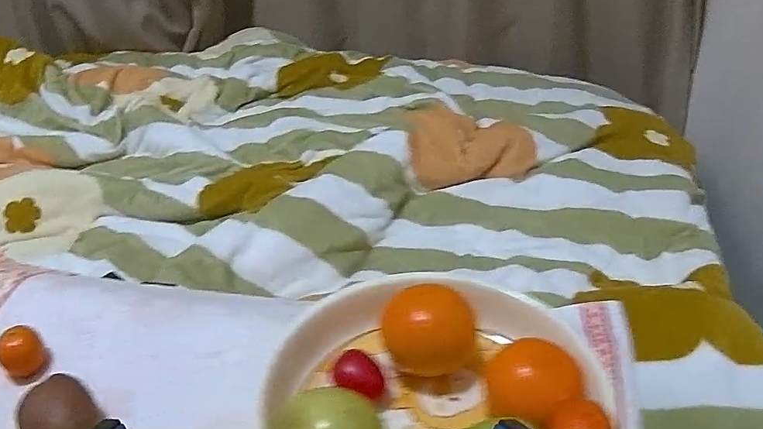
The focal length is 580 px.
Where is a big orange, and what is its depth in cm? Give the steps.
Pixel: (428, 331)
Endpoints: (382, 334), (475, 325)
Size in pixels = sqrt((475 - 382)**2 + (334 - 325)**2) = 93 px
Actual size ~ 5.4 cm
Distance from the camera = focal length * actual size / size in pixels = 580 * 5.4 / 93 = 33.7 cm
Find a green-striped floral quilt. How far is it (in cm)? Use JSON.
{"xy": [536, 163], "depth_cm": 85.1}
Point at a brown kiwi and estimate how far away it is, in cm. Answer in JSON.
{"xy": [58, 408], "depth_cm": 30.8}
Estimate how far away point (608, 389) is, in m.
0.29
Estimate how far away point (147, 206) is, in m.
0.84
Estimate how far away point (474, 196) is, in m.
0.82
